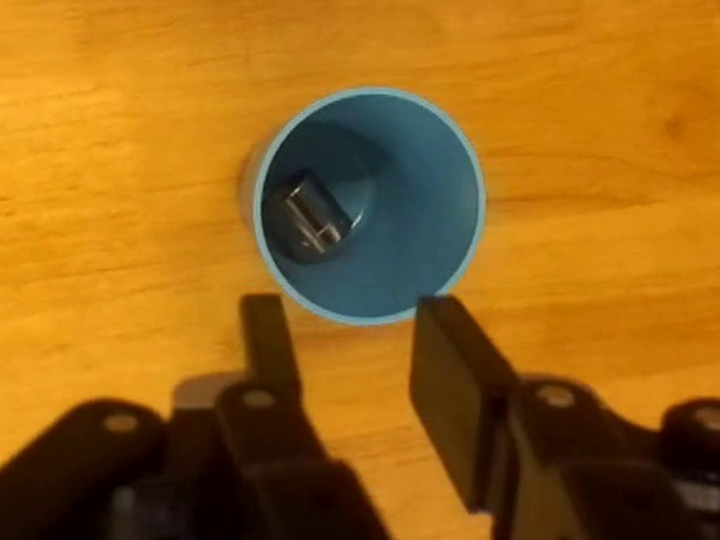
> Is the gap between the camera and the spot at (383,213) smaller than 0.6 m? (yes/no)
Yes
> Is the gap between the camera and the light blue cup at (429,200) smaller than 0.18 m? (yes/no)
No
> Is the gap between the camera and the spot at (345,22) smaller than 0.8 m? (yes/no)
Yes
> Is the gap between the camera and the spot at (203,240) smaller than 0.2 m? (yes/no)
No
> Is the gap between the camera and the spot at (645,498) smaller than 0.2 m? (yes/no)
Yes
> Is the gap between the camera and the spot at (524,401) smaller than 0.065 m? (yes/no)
No
